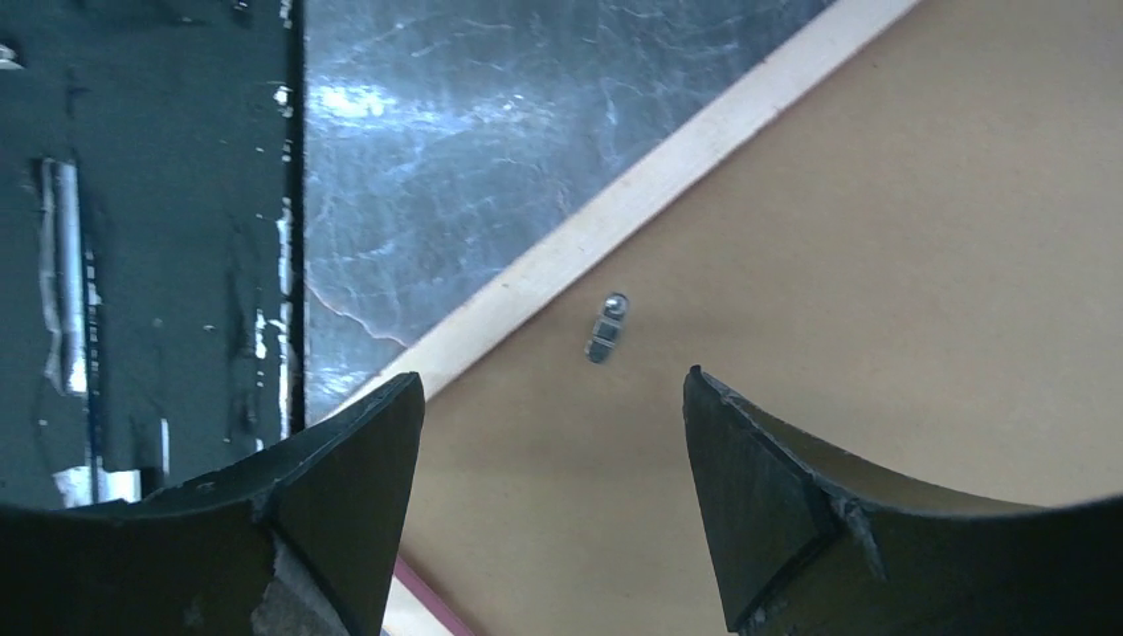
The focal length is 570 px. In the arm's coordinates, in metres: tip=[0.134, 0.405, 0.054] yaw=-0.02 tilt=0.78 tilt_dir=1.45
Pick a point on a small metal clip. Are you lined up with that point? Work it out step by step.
Small metal clip: at (609, 321)
Spot straight below the gripper: (542, 359)
Offset right in the picture: about 0.022 m
Offset up in the picture: about 0.012 m
Picture right, in the arm's axes = (cos(yaw), sin(yaw)) = (cos(-0.02), sin(-0.02)) = (1.000, -0.020)
Picture up, in the arm's axes = (-sin(yaw), cos(yaw)) = (0.020, 1.000)
Move = offset right * picture right + offset up * picture up = 0.022 * (1.000, -0.020) + 0.012 * (0.020, 1.000) = (0.022, 0.012) m
New position = tip + move = (0.134, 0.405) + (0.022, 0.012) = (0.156, 0.417) m
Distance to move = sqrt(0.022^2 + 0.012^2) = 0.025 m
Lined up (within 0.02 m)? 0.025 >= 0.02, so no
